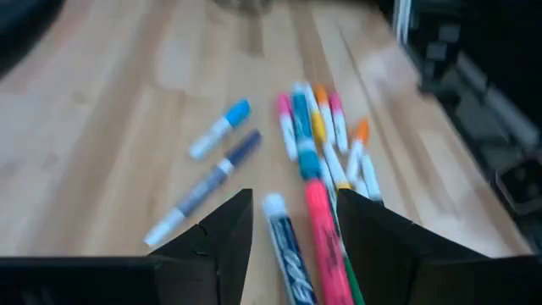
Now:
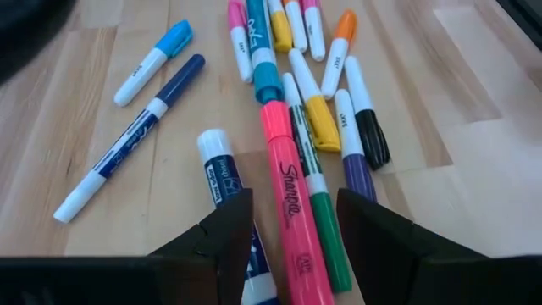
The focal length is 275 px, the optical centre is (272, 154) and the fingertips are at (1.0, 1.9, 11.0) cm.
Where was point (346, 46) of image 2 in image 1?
[363, 147]
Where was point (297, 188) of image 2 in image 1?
[335, 247]
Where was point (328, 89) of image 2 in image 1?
[351, 177]
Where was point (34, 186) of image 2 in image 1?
[121, 213]
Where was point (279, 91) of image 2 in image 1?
[318, 173]
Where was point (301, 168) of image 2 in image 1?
[336, 233]
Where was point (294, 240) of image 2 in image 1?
[335, 285]
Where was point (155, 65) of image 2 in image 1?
[223, 132]
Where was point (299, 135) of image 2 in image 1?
[333, 209]
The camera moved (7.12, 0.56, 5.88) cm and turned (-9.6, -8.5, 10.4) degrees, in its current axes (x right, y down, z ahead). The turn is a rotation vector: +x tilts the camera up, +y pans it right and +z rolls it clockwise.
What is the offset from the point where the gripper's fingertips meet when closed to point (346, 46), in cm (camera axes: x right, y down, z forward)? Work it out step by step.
In image 1: (363, 147)
Lens distortion: small
With the camera's turn undone = (363, 147) rotated by (9.6, 8.5, -10.4) degrees = (406, 77)
Parallax in x = 406 - 346 = 60 px
Pixels from centre = 406 - 272 = 134 px
Depth = (focal length * move right - pixels from centre * move ahead) / parallax = (275 * 7.12 - 134 * 5.88) / 60 = (1958 - 787.92) / 60 = 1170.08 / 60 = 19.5 cm
Right of the camera: about 5.3 cm
Down from the camera: about -7.8 cm
From the fingertips = (right, down, depth) - fingertips = (5.3, -7.8, 19.5) - (1.0, 1.9, 11.0) = (4.3, -9.7, 8.5) cm
Between the fingers? no
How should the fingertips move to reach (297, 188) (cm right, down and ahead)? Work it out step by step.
In image 1: (335, 247)
Lens distortion: small
With the camera's turn undone = (335, 247) rotated by (9.6, 8.5, -10.4) degrees = (388, 185)
Parallax in x = 388 - 297 = 91 px
Pixels from centre = 388 - 272 = 116 px
Depth = (focal length * move right - pixels from centre * move ahead) / parallax = (275 * 7.12 - 116 * 5.88) / 91 = (1958 - 682.08) / 91 = 1275.92 / 91 = 14.0 cm
Right of the camera = (x - centre x) * depth / focal length = (297 - 272) * 14.0 / 275 = 1.3 cm
Down from the camera = (y - centre y) * depth / focal length = (188 - 154) * 14.0 / 275 = 1.7 cm
From the fingertips = (right, down, depth) - fingertips = (1.3, 1.7, 14.0) - (1.0, 1.9, 11.0) = (0.3, -0.2, 3.0) cm
Between the fingers? no
